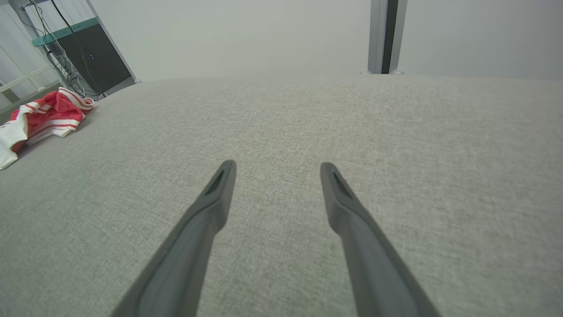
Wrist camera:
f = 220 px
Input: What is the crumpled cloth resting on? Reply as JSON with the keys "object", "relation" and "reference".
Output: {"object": "crumpled cloth", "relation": "on", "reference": "grey surface"}
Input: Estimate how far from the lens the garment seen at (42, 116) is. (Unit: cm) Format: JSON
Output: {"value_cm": 34.0}
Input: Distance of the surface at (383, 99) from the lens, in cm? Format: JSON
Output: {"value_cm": 22.6}
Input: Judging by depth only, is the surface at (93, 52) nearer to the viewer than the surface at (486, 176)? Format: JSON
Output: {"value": false}
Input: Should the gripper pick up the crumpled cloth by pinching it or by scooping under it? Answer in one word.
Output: Pinching
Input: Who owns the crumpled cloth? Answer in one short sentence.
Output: The photo can't tell me who owns it.
